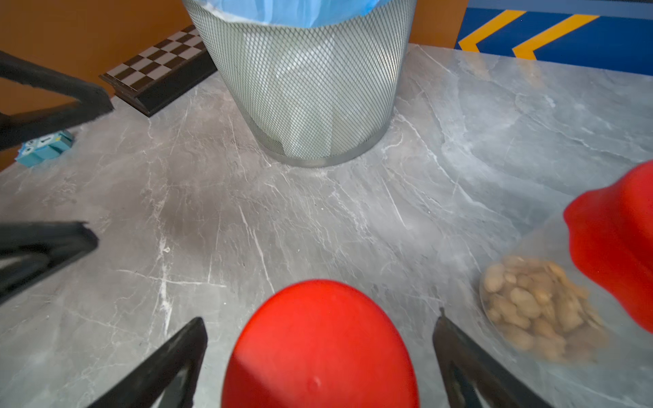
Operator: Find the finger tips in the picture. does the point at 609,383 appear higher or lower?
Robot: lower
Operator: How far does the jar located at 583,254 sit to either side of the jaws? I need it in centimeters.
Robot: right 11.9 cm
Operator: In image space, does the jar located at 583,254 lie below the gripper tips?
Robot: no
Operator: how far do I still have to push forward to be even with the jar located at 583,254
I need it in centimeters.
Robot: 2.1 cm
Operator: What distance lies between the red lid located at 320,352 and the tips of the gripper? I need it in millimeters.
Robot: 16 mm
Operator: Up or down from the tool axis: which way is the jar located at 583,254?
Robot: up
